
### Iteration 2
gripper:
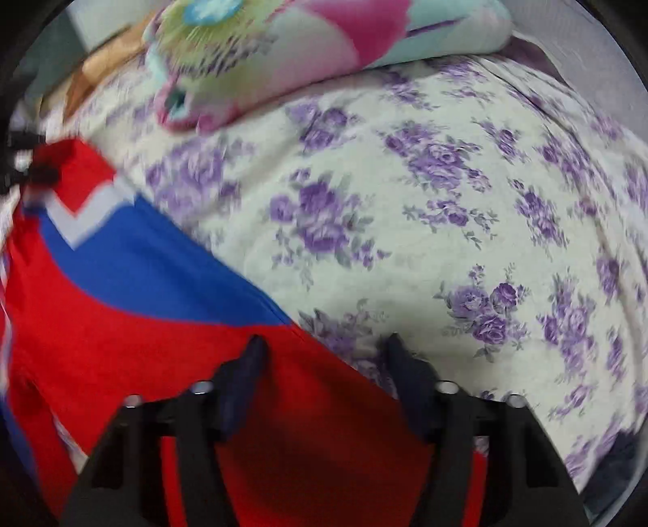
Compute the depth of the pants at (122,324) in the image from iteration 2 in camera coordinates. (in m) Around 0.102 metres.

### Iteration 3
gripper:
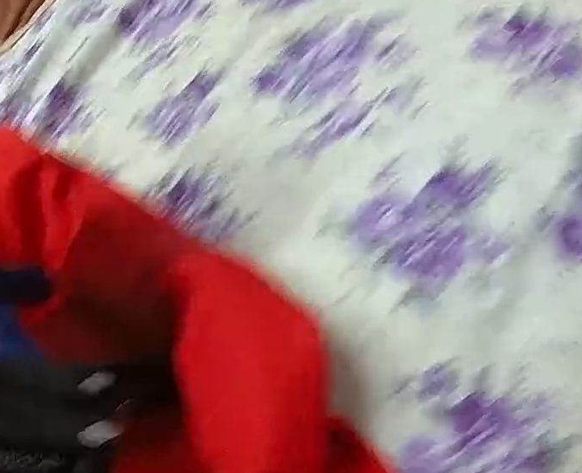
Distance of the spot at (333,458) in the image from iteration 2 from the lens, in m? 0.087 metres.
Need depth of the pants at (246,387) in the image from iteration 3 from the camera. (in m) I'd say 0.142 metres.
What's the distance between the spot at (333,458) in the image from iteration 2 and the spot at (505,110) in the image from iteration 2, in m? ~0.298 metres
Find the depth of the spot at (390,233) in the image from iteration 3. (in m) Maybe 0.174 metres.
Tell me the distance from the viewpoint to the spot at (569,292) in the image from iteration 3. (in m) Somewhere near 0.149 metres.
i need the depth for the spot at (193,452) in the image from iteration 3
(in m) About 0.152 metres from the camera.
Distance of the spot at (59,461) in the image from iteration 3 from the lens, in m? 0.107 metres.
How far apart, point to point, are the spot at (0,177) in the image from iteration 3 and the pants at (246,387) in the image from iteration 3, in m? 0.182 metres or so.
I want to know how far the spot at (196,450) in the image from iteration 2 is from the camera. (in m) I'd estimate 0.045 metres.
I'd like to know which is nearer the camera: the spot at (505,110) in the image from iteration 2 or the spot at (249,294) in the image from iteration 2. Should be the spot at (249,294) in the image from iteration 2.
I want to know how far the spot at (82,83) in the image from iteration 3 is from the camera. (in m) I'd say 0.325 metres.
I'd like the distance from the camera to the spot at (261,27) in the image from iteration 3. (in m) Depth: 0.277 metres.
